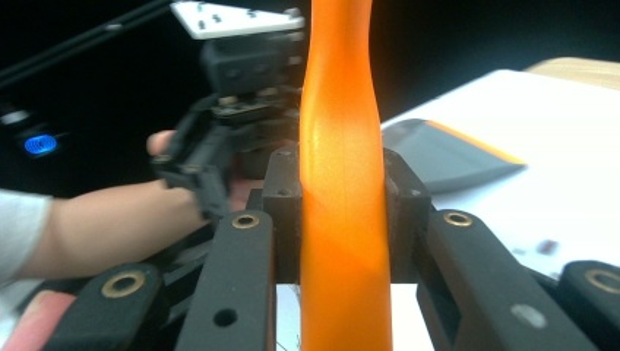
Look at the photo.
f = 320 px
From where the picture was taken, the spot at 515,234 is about 10.9 inches away.
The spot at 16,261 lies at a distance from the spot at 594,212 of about 22.4 inches.
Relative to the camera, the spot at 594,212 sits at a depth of 10.5 inches.
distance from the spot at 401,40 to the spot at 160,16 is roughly 30.8 inches
